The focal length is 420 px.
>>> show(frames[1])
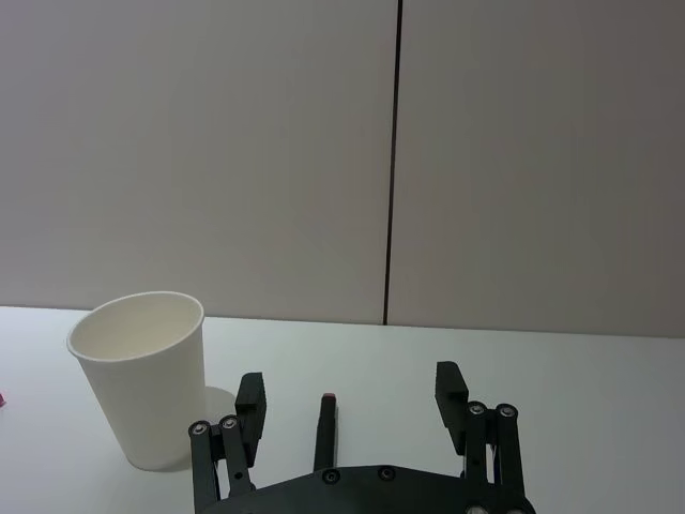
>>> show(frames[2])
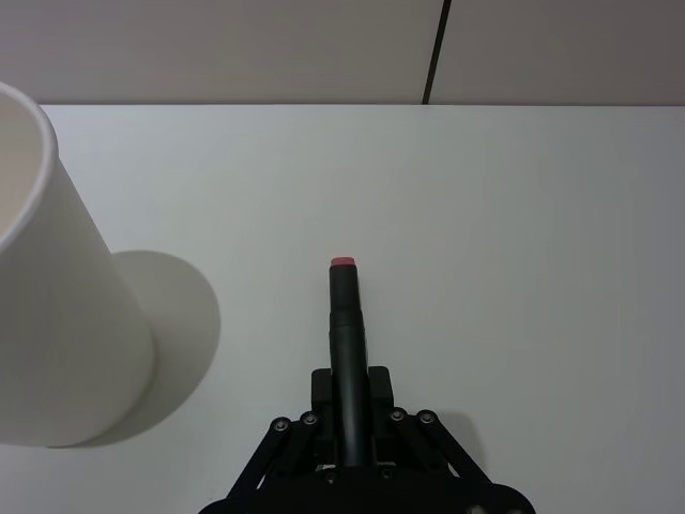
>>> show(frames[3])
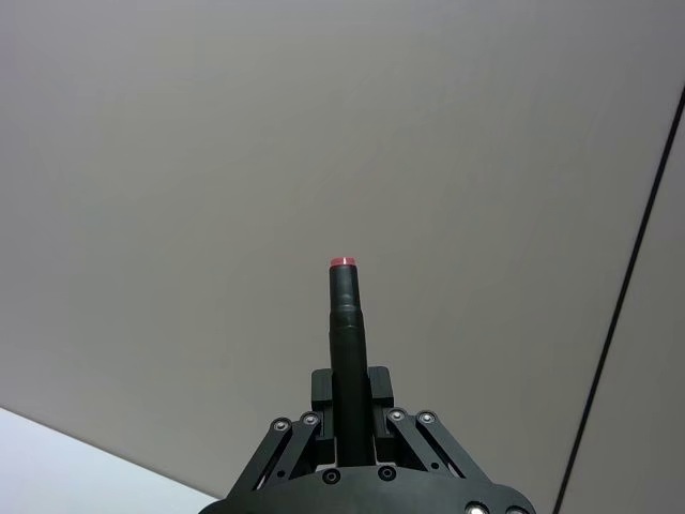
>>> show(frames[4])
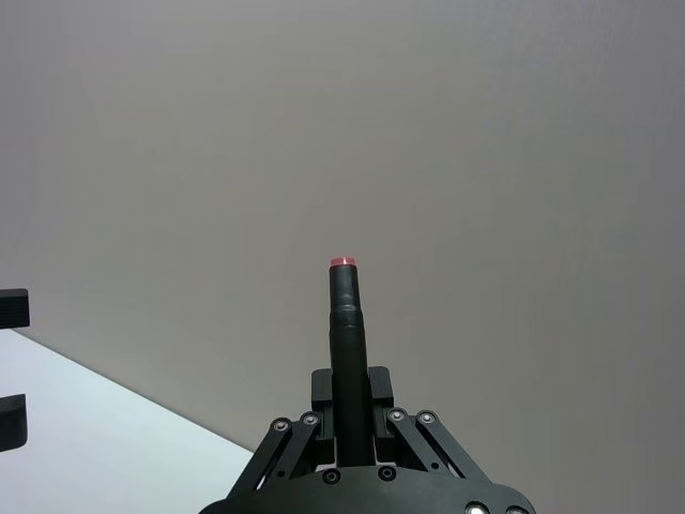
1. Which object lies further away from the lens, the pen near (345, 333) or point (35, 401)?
Point (35, 401)
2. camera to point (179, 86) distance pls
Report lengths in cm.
About 39.7 centimetres
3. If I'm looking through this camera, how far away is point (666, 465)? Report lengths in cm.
About 25.1 centimetres
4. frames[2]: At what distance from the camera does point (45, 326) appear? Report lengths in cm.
About 10.2 centimetres
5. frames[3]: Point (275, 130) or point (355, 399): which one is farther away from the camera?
Point (275, 130)
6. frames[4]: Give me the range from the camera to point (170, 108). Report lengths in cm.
About 40.4 centimetres
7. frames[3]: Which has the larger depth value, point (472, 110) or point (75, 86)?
Point (75, 86)
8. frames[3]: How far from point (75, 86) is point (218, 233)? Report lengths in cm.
About 20.1 centimetres
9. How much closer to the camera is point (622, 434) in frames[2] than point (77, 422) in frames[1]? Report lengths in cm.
18.7 centimetres
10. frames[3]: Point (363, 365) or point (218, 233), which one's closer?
Point (363, 365)
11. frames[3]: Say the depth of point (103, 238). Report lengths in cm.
About 41.2 centimetres
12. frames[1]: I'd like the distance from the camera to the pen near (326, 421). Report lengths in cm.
About 33.2 centimetres
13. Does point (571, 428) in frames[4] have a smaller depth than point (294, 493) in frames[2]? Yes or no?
No
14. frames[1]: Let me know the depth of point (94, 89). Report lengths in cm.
About 40.1 centimetres
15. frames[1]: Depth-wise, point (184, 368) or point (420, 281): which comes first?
Point (184, 368)
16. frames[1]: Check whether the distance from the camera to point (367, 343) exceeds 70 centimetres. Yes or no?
No
